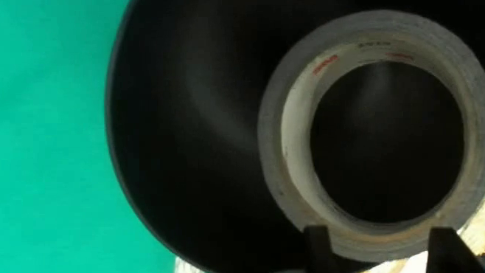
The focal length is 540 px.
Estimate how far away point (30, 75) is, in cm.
26.7
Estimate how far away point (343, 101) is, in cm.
25.7
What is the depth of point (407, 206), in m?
0.24
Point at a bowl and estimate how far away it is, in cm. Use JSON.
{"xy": [184, 106], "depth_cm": 24.3}
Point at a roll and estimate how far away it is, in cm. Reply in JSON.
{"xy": [285, 137], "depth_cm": 20.9}
